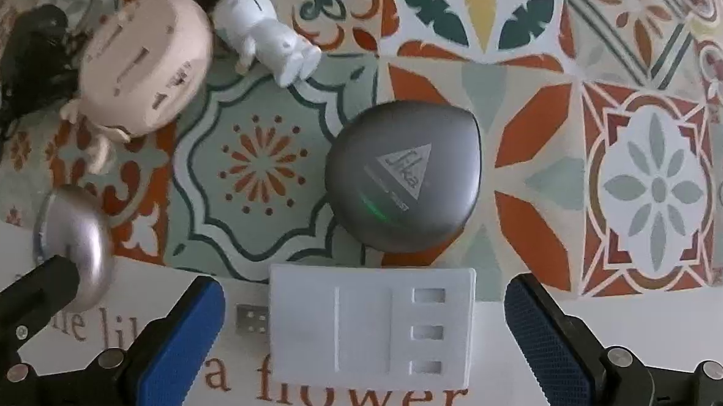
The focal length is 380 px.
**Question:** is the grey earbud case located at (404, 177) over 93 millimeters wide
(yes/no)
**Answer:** No.

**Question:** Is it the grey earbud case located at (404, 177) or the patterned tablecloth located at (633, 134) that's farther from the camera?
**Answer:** The patterned tablecloth.

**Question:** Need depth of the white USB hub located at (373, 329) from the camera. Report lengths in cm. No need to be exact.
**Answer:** About 13 centimeters.

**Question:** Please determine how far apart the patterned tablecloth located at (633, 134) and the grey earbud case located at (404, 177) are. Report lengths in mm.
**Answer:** About 117 millimeters.

